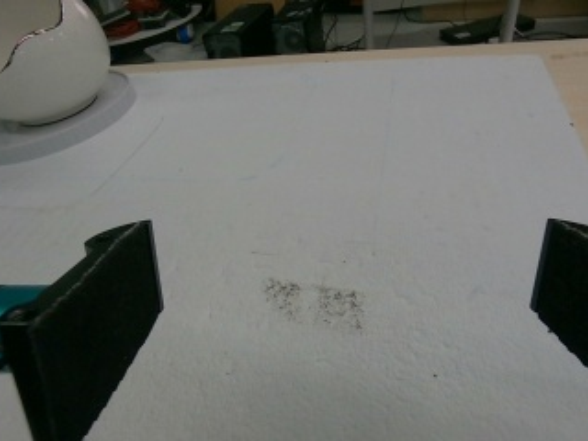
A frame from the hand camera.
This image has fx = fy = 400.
<question>Which one is farther, camera-wise: the surface at (76, 116) or the surface at (474, 138)? Reply in plain English.</question>
<answer>In this photo, of the surface at (76, 116) and the surface at (474, 138), the more distant one is the surface at (76, 116).</answer>
<question>Let me know whether the table at (465, 166) is farther from the camera than 0.17 metres. Write 1 for yes and 0 for no.</question>
<answer>1</answer>
<question>What distance is the surface at (129, 392) from the camera at? Measure in m. Reply in plain English.</question>
<answer>The distance from the camera to the surface at (129, 392) comes out to 0.174 metres.</answer>
<question>Measure the straight-line distance from the surface at (474, 138) to the table at (465, 166). Measure in m. Reply in plain English.</question>
<answer>In the real scene, the surface at (474, 138) and the table at (465, 166) are separated by 0.034 metres, point to point.</answer>
<question>Is the surface at (182, 45) more distant from the camera than 2 metres? Write 1 for yes and 0 for no.</question>
<answer>1</answer>
<question>Which object lies further away from the lens, the surface at (21, 122) or the surface at (497, 105)? Reply in plain English.</question>
<answer>Of the surface at (21, 122) and the surface at (497, 105), the more distant from the viewpoint is the surface at (21, 122).</answer>
<question>Estimate the distance from the camera to the surface at (289, 107). Measure in m. Reply in plain English.</question>
<answer>Looking through the camera, the surface at (289, 107) is about 0.347 metres away.</answer>
